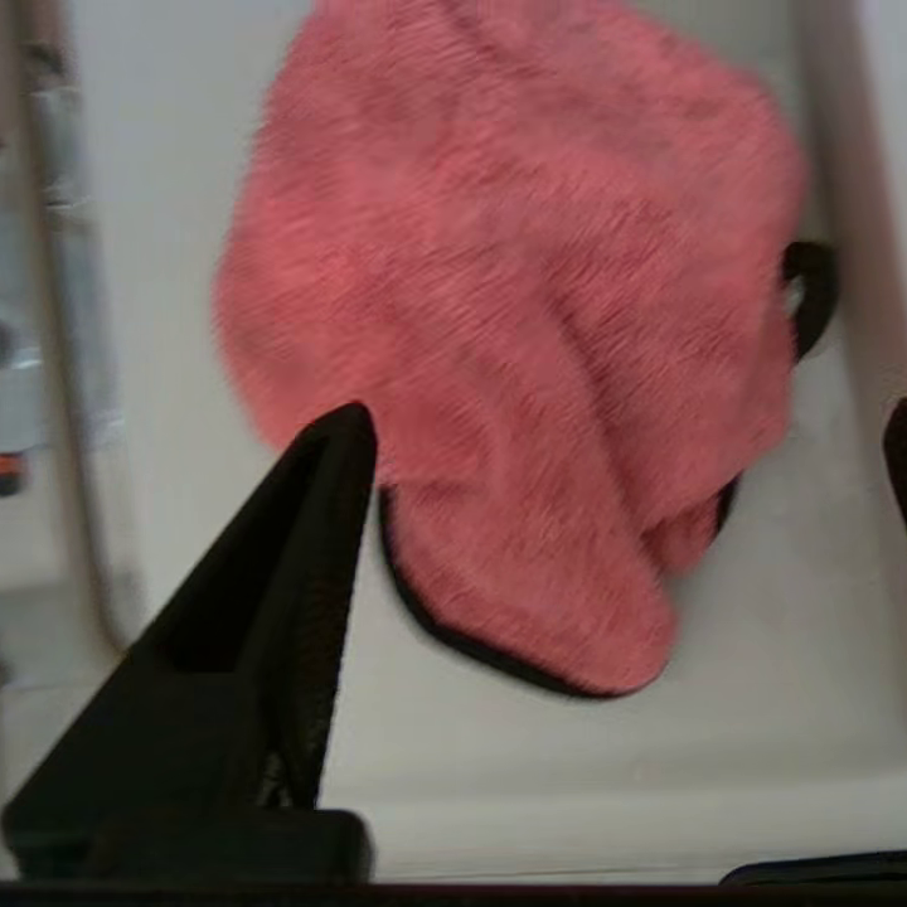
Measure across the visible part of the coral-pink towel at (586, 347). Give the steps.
True span ≈ 12.8 cm
Edges: (247, 174), (775, 444)
Apparent span = √((775 - 247)² + (444 - 174)²) = 593 px
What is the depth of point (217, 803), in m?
0.065
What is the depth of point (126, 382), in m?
0.257
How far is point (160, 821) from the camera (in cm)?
6.4
